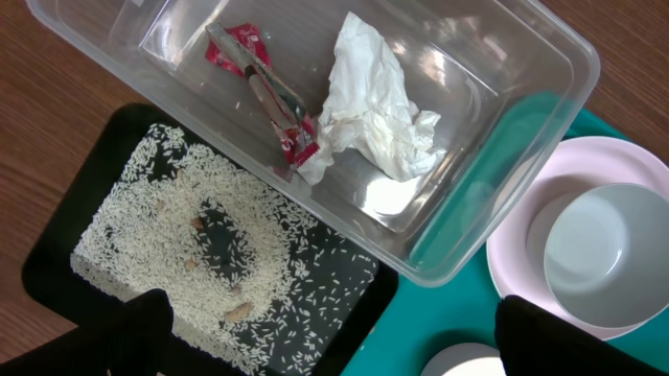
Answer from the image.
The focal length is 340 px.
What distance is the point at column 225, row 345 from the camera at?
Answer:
About 322 millimeters.
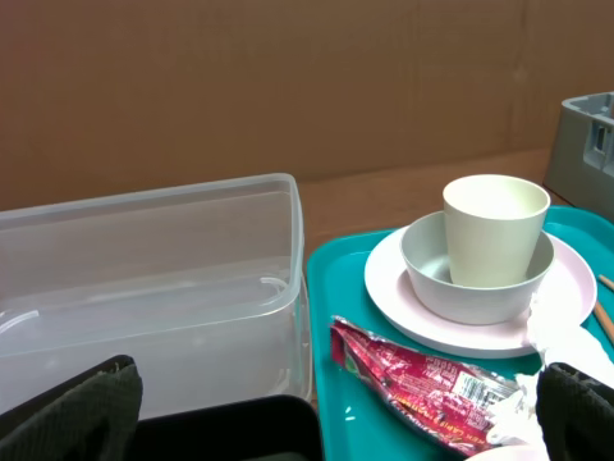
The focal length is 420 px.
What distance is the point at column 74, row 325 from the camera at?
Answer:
About 396 millimeters.
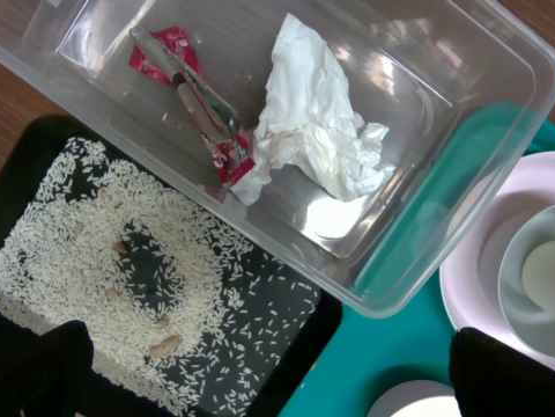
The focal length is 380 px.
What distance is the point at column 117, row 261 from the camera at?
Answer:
About 311 millimeters.
